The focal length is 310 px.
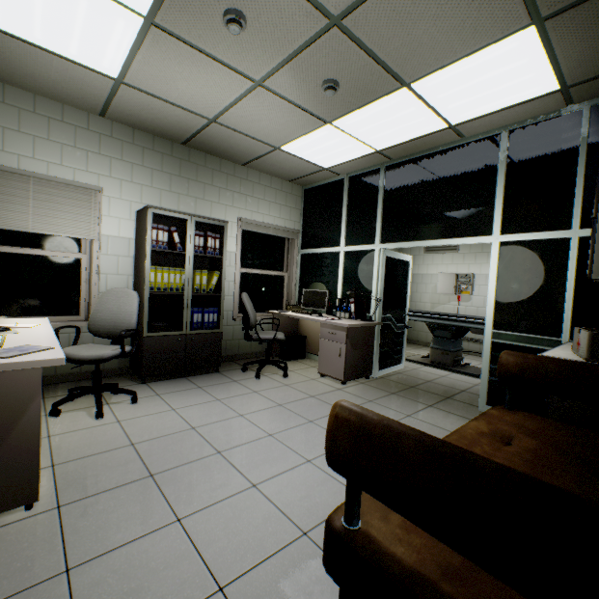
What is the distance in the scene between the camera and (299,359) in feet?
18.7

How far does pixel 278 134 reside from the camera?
3997 mm

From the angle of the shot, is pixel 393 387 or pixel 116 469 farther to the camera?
pixel 393 387

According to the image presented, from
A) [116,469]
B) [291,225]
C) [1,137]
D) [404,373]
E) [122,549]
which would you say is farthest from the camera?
[291,225]

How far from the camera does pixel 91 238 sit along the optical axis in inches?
150

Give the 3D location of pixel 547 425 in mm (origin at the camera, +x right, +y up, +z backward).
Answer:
(1571, -801, -1967)

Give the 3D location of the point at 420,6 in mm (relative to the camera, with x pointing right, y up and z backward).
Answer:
(820, 1995, -2094)

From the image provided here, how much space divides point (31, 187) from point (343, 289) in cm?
431

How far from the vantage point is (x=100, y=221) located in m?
3.88

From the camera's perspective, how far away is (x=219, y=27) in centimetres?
236

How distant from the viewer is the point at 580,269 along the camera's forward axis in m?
3.03

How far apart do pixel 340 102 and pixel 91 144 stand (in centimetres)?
305

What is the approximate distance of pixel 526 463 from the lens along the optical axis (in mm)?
1504

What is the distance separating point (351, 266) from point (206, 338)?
8.40ft

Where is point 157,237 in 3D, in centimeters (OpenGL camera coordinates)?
(-184, 80, -400)

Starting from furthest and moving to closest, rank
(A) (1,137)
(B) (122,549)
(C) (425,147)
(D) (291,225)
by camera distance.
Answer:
1. (D) (291,225)
2. (C) (425,147)
3. (A) (1,137)
4. (B) (122,549)

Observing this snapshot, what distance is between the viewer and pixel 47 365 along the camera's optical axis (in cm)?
167

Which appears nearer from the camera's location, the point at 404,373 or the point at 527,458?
the point at 527,458

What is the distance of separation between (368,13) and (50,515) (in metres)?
3.74

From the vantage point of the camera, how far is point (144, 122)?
387 centimetres

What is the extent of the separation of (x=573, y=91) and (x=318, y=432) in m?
3.94

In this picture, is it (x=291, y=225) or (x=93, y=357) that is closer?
(x=93, y=357)

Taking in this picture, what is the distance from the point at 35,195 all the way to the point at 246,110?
255cm
